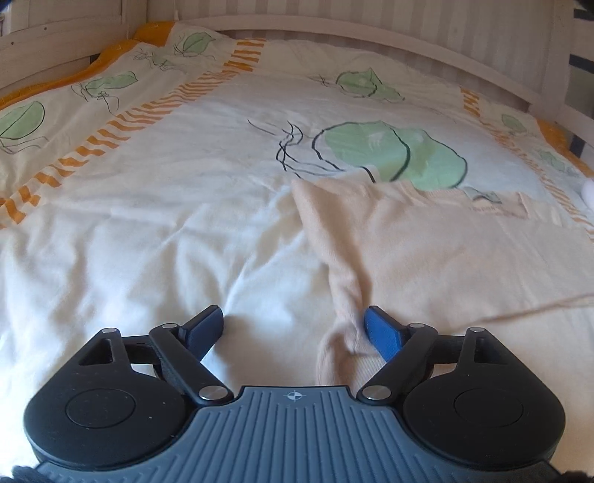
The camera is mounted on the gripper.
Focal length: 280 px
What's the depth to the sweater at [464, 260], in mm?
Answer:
178 millimetres.
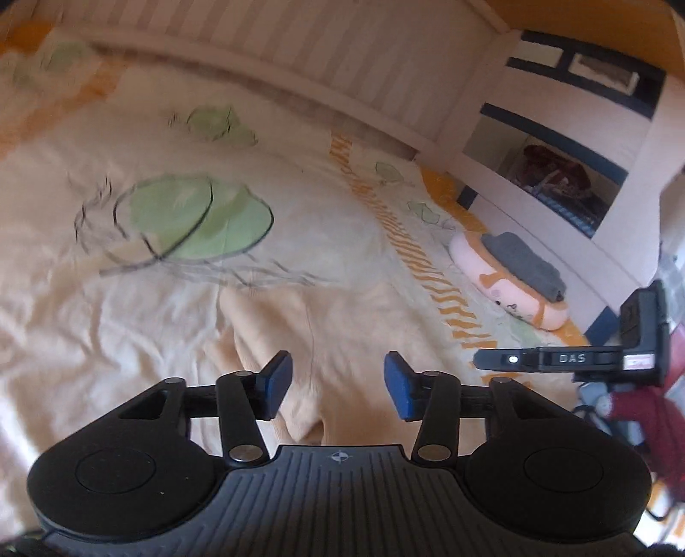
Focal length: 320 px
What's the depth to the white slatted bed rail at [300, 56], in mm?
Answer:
935 millimetres.
